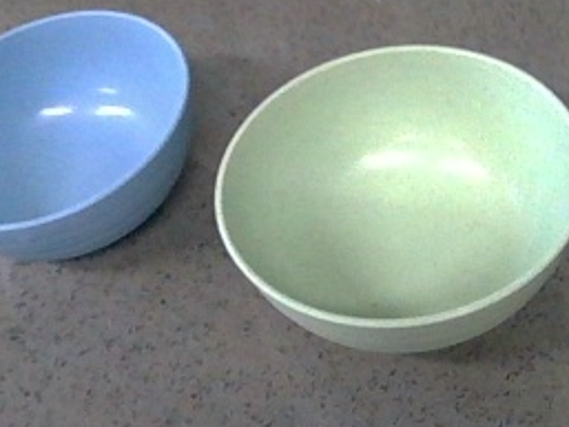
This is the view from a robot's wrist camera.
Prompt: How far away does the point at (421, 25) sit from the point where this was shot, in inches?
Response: approximately 18.0 in

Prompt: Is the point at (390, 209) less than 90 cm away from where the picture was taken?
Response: yep

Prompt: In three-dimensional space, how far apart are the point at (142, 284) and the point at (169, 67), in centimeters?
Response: approximately 9.9 cm

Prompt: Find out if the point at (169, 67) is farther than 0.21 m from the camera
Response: yep

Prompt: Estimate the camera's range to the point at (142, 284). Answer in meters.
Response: approximately 0.383 m

